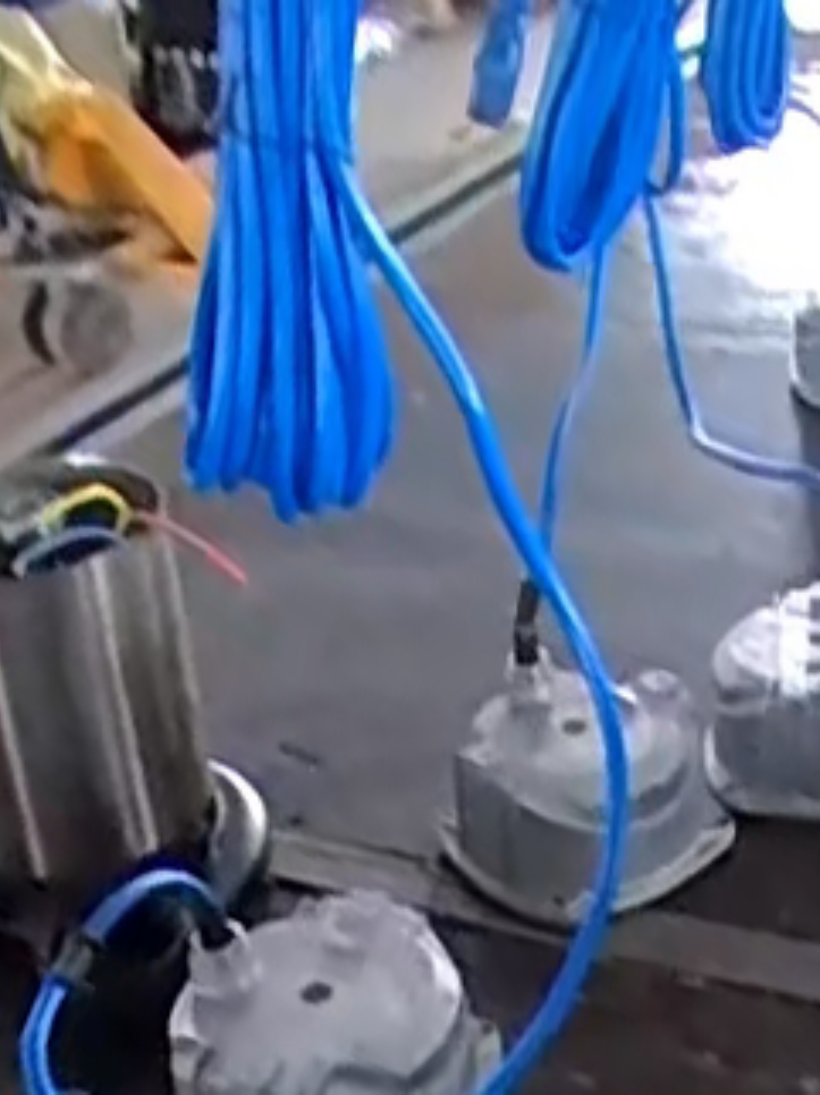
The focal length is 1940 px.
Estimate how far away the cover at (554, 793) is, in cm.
96.4
